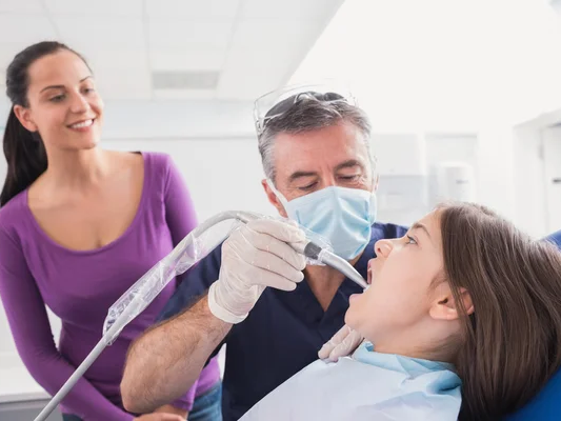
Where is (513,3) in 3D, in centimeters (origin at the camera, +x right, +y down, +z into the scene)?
(141, -126, 348)

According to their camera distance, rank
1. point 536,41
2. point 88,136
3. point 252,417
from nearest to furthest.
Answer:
point 252,417
point 88,136
point 536,41

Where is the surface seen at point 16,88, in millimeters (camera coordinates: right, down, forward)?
(-734, -338, 1619)

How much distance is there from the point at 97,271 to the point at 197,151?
1.43 meters

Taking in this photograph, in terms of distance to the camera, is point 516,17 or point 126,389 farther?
point 516,17

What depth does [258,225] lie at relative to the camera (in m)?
1.04

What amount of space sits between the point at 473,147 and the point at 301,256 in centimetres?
335

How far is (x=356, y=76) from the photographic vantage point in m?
5.42

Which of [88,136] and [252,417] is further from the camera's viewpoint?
[88,136]

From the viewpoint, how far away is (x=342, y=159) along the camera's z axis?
1.28m

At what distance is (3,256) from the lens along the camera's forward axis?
1.56 m

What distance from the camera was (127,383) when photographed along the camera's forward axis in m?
1.24

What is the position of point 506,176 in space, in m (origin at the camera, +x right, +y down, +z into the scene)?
(1.60, -0.24, 4.04)

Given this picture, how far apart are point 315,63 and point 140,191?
13.3ft

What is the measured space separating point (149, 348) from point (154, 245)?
43 cm

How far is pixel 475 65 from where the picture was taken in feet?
14.5

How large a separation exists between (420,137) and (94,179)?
194 cm

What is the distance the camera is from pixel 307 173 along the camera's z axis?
1.28 meters

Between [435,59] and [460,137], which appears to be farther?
[435,59]

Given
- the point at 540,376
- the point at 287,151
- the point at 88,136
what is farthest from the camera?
the point at 88,136

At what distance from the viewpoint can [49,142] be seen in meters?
1.59

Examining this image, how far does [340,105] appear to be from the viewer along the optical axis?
1343mm

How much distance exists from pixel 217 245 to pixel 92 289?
1.58 feet
